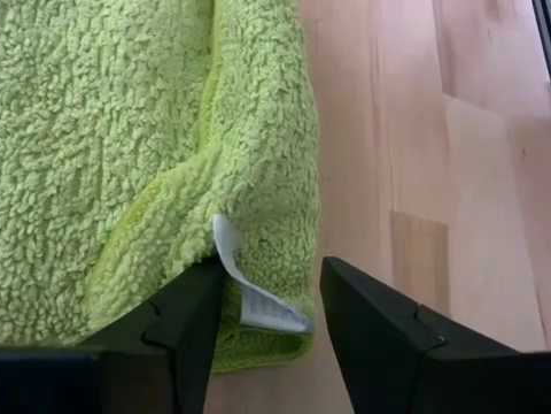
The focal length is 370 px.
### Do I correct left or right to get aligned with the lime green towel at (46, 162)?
I'd say left.

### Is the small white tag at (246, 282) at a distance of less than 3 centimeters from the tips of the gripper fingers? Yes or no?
Yes.

